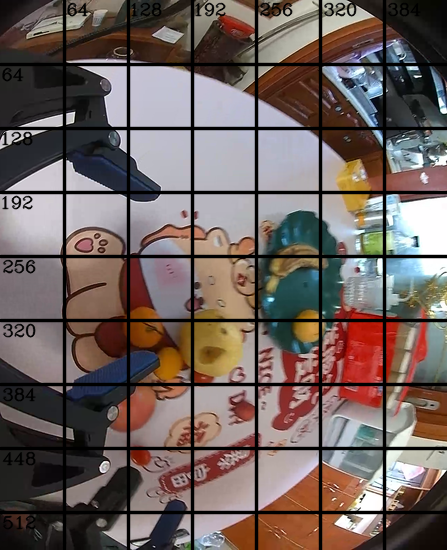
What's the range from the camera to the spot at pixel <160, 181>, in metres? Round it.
0.22
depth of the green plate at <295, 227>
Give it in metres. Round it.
0.32
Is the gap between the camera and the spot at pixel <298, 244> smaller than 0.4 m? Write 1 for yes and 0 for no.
1
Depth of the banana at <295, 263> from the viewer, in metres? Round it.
0.28
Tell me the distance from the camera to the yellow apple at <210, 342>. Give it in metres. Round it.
0.20
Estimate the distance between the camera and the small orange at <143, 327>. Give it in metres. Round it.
0.18
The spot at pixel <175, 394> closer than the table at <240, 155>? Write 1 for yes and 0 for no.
1
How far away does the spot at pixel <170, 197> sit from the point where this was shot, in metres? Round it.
0.23
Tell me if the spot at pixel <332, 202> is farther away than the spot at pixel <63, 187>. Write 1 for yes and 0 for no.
1
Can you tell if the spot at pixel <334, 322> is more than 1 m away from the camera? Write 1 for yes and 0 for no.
0
